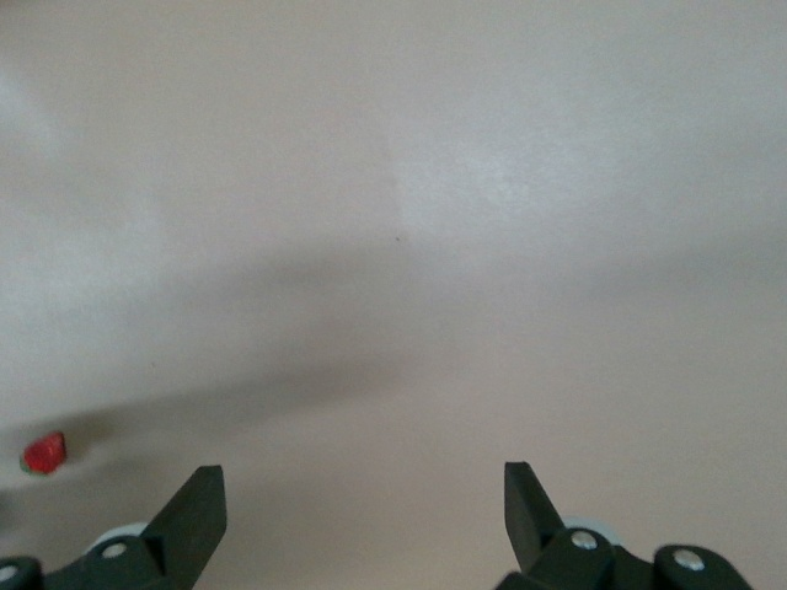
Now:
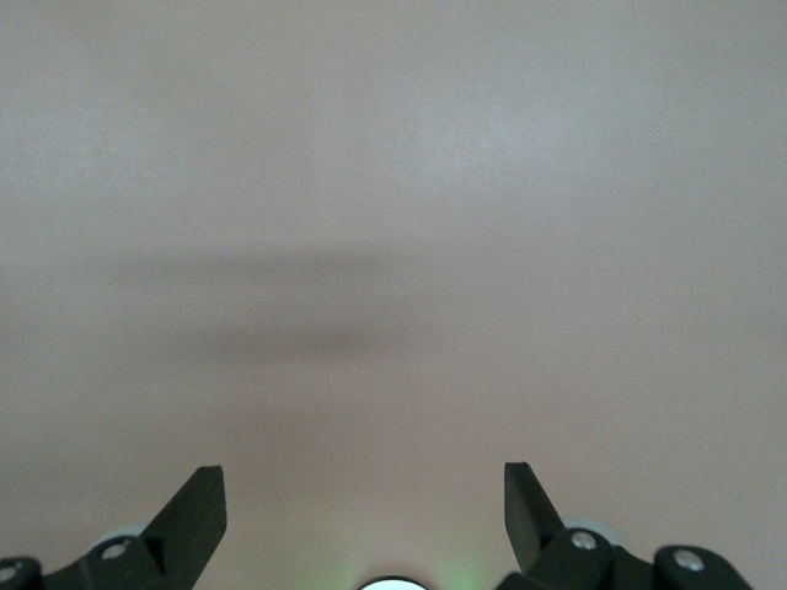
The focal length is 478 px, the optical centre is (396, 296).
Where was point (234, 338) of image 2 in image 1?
[341, 570]
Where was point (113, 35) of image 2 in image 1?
[122, 221]
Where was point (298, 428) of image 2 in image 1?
out of view
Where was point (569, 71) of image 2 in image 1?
[739, 147]
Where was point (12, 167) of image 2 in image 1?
[16, 411]
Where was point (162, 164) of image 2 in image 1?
[211, 369]
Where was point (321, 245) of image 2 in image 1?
[440, 432]
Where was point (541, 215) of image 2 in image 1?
[730, 337]
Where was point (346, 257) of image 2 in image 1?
[476, 441]
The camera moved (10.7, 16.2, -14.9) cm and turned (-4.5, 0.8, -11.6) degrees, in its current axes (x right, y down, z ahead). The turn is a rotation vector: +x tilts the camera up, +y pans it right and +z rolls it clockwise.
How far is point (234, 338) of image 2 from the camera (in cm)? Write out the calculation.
Match in image 1: (341, 570)
Lens distortion: small
Without the rotation = (341, 570) rotated by (4.5, -0.8, 11.6) degrees = (288, 507)
Parallax in y = 507 − 338 = 169 px
Pixels from centre = 507 − 296 = 211 px
Depth = (focal length × move down − pixels from centre × move ahead) / parallax = (478 × 16.2 − 211 × (-14.9)) / 169 = (7743.6 − (-3143.9)) / 169 = 10887.5 / 169 = 64.4 cm
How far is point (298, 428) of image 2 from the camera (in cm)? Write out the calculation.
Match in image 1: out of view, so can't triangulate
Depth ≈ 66.3 cm
